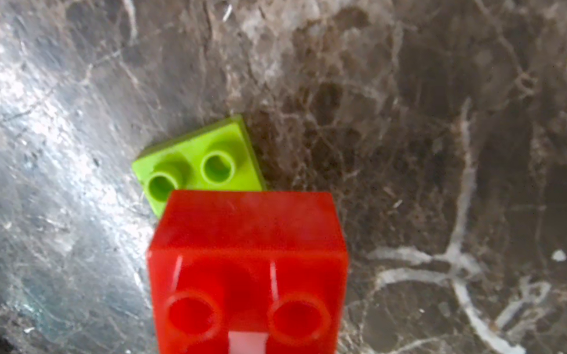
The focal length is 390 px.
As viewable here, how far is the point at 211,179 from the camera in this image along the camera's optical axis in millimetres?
104

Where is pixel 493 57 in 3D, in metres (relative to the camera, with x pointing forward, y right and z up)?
(0.106, 0.052, 0.028)

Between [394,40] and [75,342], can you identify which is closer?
[394,40]

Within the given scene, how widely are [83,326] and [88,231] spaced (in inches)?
1.52

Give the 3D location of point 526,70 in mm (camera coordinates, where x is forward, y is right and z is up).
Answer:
(108, 61, 25)

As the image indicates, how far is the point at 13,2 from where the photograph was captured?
97 mm

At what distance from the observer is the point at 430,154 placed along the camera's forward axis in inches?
4.54

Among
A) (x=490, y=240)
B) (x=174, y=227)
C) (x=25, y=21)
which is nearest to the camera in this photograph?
(x=174, y=227)

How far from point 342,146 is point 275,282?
0.059 meters

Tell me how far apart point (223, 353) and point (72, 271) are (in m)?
0.085

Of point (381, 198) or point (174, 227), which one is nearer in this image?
point (174, 227)

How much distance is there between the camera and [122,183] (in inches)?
4.56

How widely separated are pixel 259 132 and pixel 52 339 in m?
0.109

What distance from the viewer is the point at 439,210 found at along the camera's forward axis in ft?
0.399

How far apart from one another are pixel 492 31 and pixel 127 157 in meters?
0.102

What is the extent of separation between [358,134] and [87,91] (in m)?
0.077

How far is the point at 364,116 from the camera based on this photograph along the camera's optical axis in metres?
0.111

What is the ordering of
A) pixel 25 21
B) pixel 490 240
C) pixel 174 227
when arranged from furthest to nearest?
pixel 490 240
pixel 25 21
pixel 174 227

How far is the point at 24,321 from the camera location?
0.134 meters

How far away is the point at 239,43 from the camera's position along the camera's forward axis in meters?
0.103

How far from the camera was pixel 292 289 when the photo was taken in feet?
0.208

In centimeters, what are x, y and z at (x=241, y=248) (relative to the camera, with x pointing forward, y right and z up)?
(6.2, -0.7, -1.1)

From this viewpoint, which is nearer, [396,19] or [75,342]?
[396,19]
